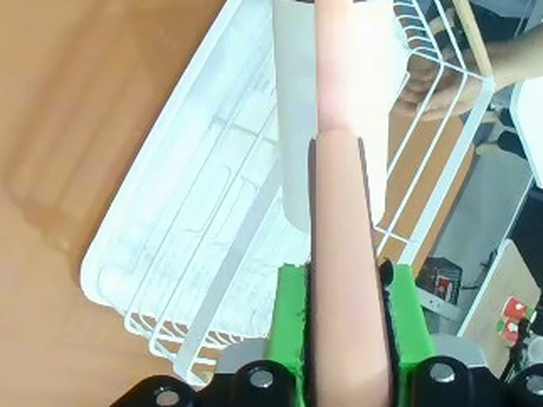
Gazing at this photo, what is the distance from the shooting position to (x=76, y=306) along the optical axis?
513 mm

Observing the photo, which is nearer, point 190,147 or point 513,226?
point 190,147

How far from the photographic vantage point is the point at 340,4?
0.164m

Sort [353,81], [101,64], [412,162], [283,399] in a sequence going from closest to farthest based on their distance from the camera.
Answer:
[283,399]
[353,81]
[101,64]
[412,162]

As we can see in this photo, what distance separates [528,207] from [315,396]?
527.5cm

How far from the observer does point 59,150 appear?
1.460ft

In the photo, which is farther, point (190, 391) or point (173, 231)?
point (173, 231)

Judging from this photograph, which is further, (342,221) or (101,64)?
(101,64)

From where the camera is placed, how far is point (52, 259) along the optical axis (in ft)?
1.568

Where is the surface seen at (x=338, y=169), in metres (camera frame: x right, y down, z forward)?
(0.017, -0.009, 0.153)

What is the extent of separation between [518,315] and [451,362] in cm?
242.2

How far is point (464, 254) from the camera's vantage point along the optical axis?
13.372 feet

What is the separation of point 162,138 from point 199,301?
0.203 metres

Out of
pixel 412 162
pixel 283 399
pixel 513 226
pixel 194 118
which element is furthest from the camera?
pixel 513 226

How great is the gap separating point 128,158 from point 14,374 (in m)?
0.212

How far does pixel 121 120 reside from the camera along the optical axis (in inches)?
18.86

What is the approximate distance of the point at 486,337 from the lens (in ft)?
6.948

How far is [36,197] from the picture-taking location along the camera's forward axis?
0.444 meters

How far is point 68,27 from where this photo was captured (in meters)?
0.408

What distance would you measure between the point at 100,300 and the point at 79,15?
0.244 m

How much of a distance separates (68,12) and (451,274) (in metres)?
2.259

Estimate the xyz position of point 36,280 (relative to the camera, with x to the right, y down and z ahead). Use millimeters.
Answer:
(-191, 64, 470)

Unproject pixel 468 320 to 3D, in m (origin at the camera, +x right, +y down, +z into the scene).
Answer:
(0.619, 0.384, 1.859)
